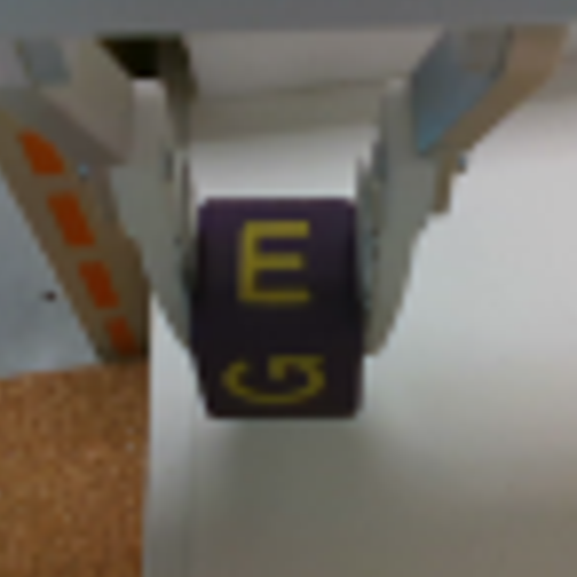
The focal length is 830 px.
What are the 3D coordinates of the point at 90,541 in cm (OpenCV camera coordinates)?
(-7.5, 9.6, 31.8)

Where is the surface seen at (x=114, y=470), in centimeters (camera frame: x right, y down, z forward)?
(-6.9, 7.3, 33.3)

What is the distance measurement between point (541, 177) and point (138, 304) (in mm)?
179

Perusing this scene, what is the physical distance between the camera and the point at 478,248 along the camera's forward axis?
249mm

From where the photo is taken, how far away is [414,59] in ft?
0.939

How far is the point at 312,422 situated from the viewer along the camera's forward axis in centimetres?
22.1

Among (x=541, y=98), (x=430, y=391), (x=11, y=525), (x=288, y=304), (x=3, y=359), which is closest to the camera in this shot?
(x=288, y=304)

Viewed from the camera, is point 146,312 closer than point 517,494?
No

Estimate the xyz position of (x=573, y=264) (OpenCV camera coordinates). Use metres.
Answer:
(0.083, -0.007, 0.243)

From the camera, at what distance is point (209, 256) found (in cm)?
19.6

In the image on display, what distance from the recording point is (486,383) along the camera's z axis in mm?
223

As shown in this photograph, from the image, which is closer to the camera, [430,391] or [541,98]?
[430,391]

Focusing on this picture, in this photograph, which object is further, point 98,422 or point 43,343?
point 43,343

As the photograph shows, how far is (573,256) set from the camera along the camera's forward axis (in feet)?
0.803

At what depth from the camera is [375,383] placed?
0.743ft

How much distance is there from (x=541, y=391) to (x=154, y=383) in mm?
105

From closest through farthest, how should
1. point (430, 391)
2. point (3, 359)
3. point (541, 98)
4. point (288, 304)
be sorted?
point (288, 304) < point (430, 391) < point (541, 98) < point (3, 359)

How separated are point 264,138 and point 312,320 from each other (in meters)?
0.110

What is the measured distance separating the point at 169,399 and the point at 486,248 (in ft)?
0.339

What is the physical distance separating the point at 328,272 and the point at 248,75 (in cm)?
12.1

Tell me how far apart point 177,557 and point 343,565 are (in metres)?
0.040

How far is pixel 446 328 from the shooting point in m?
0.234

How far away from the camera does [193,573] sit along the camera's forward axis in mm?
201
